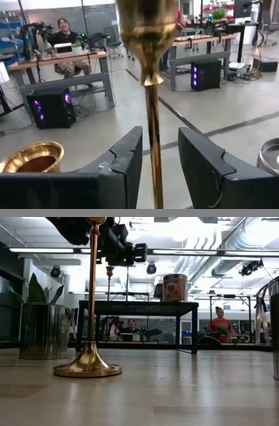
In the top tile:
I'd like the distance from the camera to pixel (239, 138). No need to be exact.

Roughly 2.1 m

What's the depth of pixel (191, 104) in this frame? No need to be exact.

Roughly 3.0 m

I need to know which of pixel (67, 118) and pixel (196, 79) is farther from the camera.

Pixel (196, 79)

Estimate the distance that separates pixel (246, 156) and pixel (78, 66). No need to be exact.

Roughly 2.6 m

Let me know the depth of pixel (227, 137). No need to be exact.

Roughly 2.1 m

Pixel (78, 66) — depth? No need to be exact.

Roughly 3.1 m

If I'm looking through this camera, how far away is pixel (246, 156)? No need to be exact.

Roughly 1.8 m

